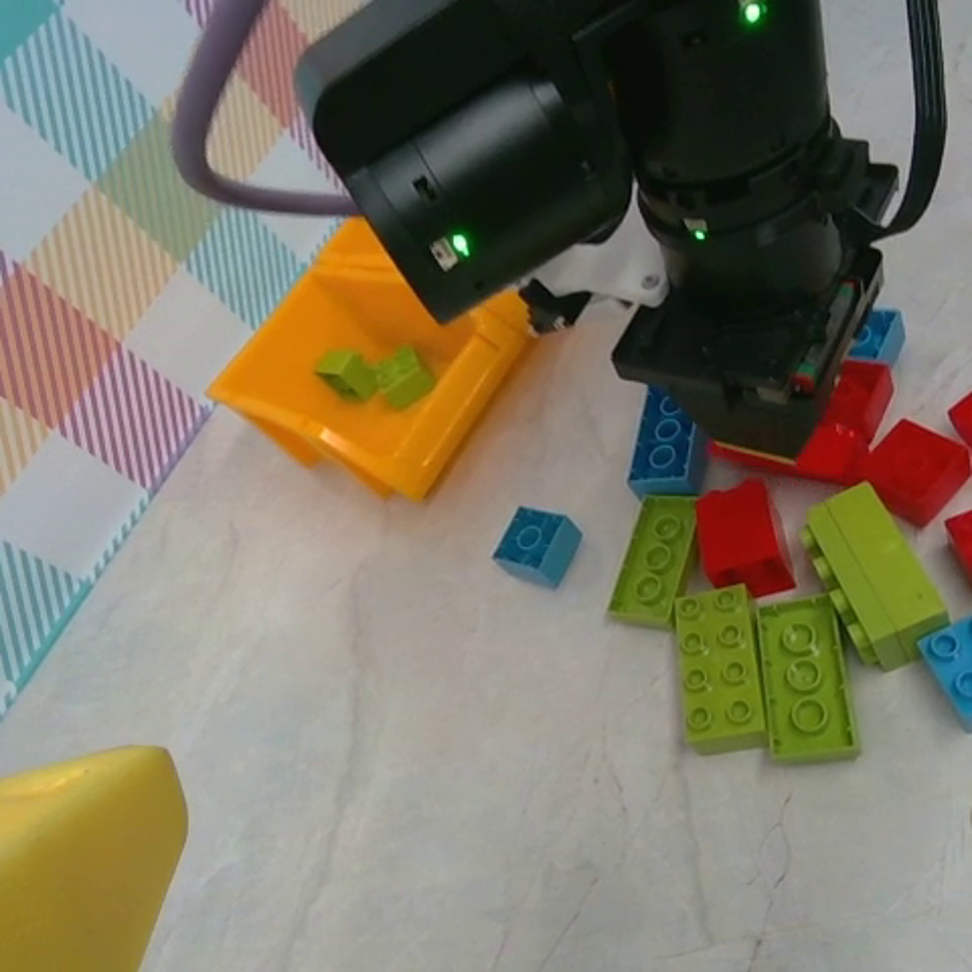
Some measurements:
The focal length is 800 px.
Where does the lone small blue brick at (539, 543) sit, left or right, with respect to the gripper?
The answer is left.
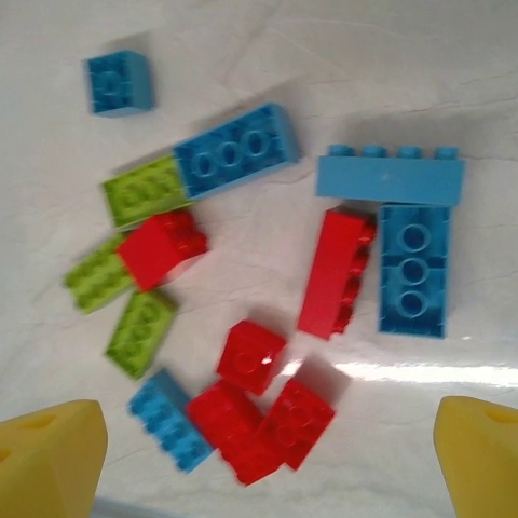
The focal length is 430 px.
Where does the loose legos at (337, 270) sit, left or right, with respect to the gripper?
The answer is right.
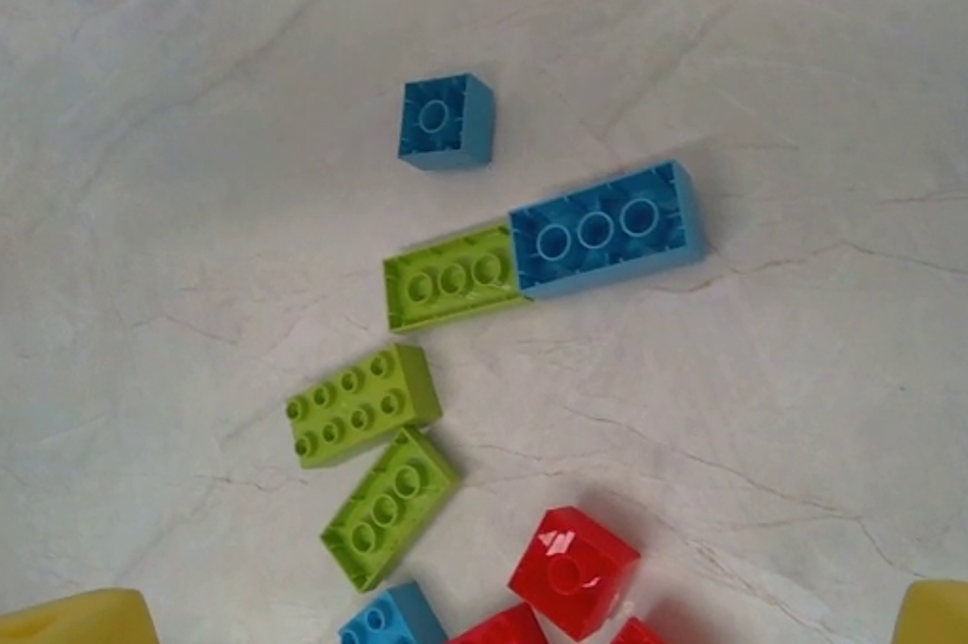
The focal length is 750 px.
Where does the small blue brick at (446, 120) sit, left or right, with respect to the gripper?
The answer is left.
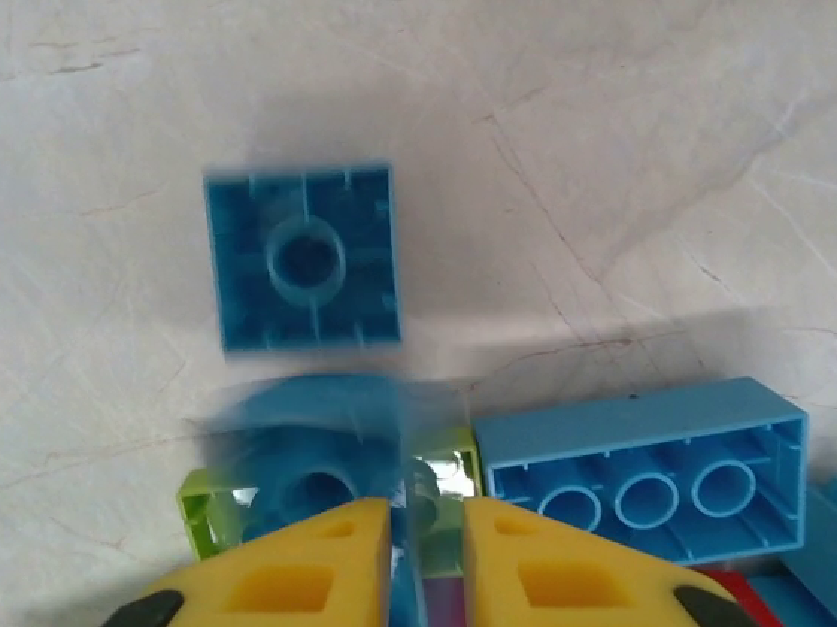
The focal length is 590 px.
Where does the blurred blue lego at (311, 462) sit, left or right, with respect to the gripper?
The answer is left.
